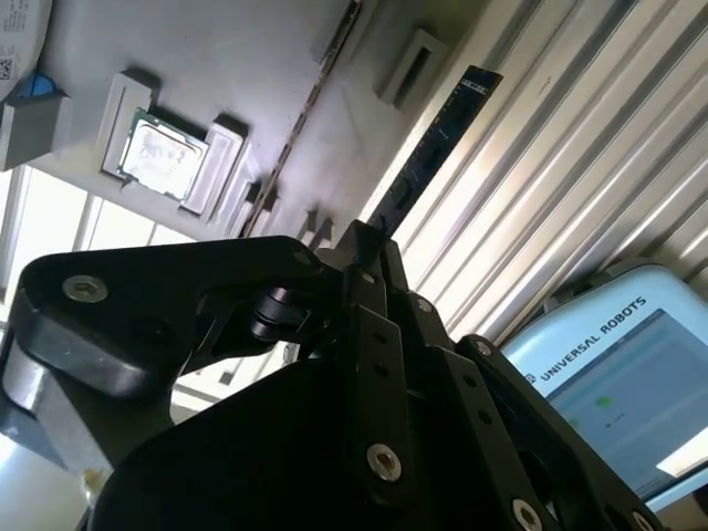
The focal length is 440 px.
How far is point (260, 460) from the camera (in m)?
0.064
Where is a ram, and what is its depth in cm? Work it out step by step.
Pixel: (431, 155)
Edge pixels: (379, 229), (487, 70)
Size in the image = sqrt((487 - 379)^2 + (229 - 70)^2) = 192 px
Actual size: about 6.0 cm
Depth = focal length * actual size / size in the image = 440 * 6.0 / 192 = 13.8 cm
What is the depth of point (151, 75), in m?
0.216
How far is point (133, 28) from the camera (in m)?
0.205
